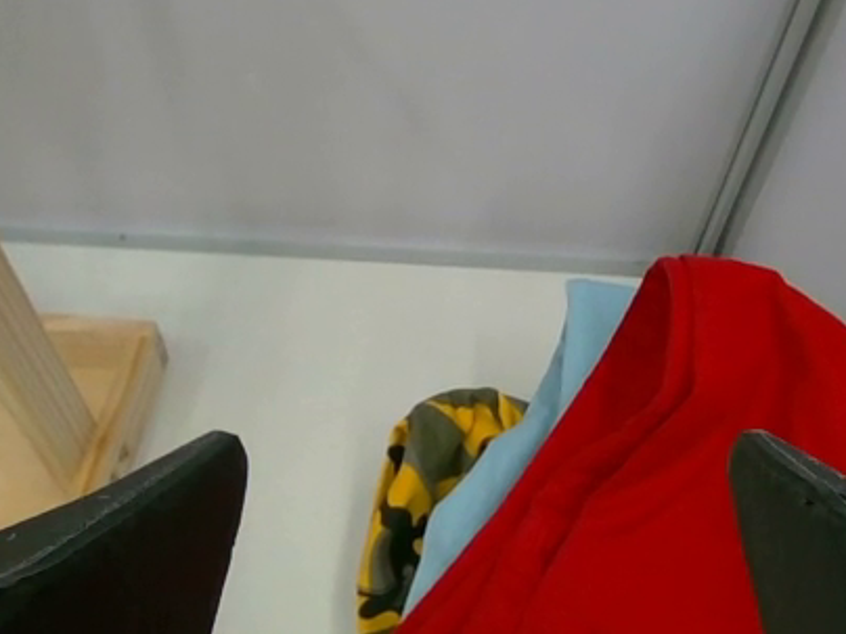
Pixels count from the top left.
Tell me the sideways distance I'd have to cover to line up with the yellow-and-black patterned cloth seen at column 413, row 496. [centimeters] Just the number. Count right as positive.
-4.9
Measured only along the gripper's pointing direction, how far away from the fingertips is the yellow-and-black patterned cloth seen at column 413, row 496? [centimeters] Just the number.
15.1
